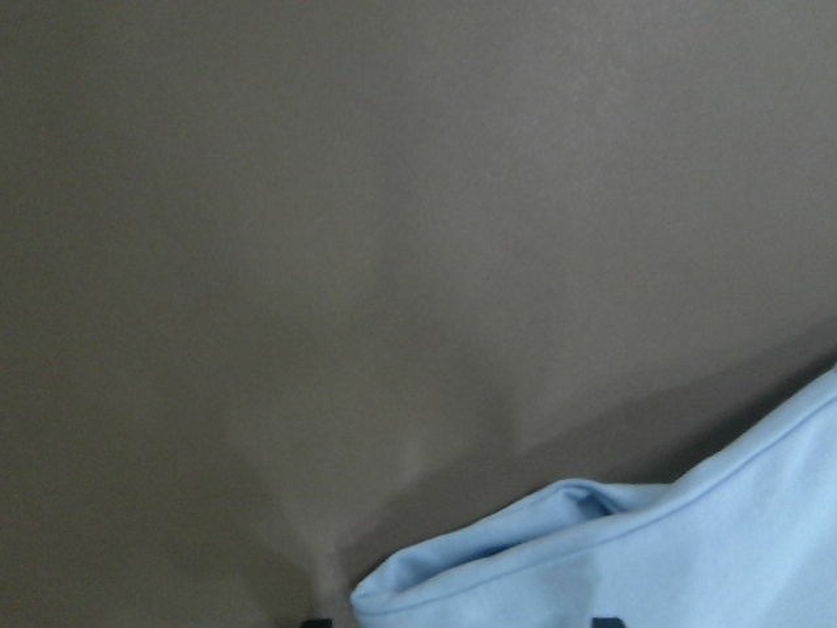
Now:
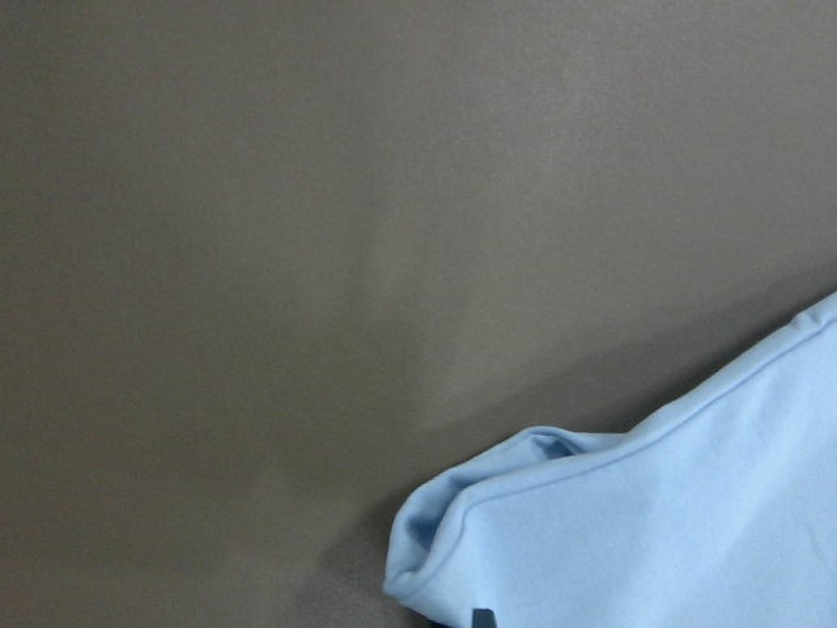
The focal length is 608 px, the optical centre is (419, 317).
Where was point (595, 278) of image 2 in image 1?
[604, 348]
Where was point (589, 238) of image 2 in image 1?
[599, 308]
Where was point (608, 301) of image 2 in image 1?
[617, 371]
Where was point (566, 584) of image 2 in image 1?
out of view
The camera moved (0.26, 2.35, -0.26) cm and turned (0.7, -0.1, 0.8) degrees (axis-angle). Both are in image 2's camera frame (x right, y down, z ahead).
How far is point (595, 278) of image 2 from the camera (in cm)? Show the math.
Same point in image 1: (604, 348)
Lens distortion: small
Corrected for the turn = (604, 348) rotated by (-0.7, 0.1, -0.8) degrees = (606, 353)
Shift in y = 353 - 278 = 75 px
Pixels from centre = 353 - 317 = 36 px
Depth = (focal length * move down - pixels from centre * move ahead) / shift = (608 * 2.35 - 36 * (-0.26)) / 75 = (1428.8 - (-9.36)) / 75 = 1438.16 / 75 = 19.2 cm
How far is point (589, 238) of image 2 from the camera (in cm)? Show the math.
Same point in image 1: (599, 308)
Lens distortion: small
Corrected for the turn = (599, 308) rotated by (-0.7, 0.1, -0.8) degrees = (600, 313)
Shift in y = 313 - 238 = 75 px
Pixels from centre = 313 - 317 = -4 px
Depth = (focal length * move down - pixels from centre * move ahead) / shift = (608 * 2.35 - (-4) * (-0.26)) / 75 = (1428.8 - 1.04) / 75 = 1427.76 / 75 = 19.0 cm
